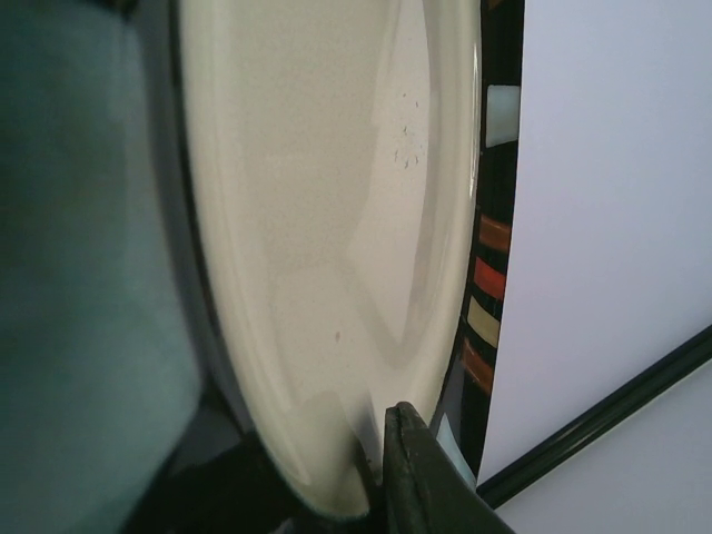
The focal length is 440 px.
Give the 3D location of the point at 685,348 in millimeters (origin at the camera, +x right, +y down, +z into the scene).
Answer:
(525, 133, 684)

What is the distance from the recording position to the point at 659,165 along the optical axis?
573 mm

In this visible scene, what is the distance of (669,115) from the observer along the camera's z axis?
1.815 feet

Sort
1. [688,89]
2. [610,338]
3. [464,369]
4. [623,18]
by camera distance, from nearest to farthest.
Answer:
[464,369]
[623,18]
[688,89]
[610,338]

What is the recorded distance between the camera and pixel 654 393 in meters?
0.67

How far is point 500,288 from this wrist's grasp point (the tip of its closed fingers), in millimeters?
98

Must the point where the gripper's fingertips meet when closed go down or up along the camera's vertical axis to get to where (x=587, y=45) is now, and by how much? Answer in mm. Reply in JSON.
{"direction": "up", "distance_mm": 288}

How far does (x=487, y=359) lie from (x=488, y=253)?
0.04m

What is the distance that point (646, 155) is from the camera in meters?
0.56

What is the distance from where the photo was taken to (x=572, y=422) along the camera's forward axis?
0.69 metres

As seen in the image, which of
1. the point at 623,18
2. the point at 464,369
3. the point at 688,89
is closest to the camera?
the point at 464,369

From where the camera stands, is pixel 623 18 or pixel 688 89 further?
pixel 688 89

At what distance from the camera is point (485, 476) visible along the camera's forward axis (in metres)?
0.69

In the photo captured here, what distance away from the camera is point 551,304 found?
60.6 cm

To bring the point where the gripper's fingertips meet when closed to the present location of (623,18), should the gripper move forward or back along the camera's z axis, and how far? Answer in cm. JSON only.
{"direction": "forward", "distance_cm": 40.0}

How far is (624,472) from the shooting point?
61.4 cm

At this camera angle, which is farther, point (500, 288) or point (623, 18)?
point (623, 18)

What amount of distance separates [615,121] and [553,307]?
9.99 inches

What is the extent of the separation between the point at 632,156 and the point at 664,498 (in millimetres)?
449

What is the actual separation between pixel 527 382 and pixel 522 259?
19.8 centimetres

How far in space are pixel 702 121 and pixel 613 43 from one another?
0.18 meters

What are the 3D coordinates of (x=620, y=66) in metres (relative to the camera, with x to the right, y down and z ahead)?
(0.319, -0.240, 0.519)

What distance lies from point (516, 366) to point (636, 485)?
0.731 ft

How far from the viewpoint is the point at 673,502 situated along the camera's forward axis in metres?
0.55

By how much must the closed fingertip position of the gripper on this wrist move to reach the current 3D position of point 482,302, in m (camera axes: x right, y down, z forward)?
(0.048, -0.018, 0.073)

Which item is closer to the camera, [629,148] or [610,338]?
[629,148]

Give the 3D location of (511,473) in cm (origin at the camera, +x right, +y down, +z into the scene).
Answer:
(24.7, 33.1, 68.5)
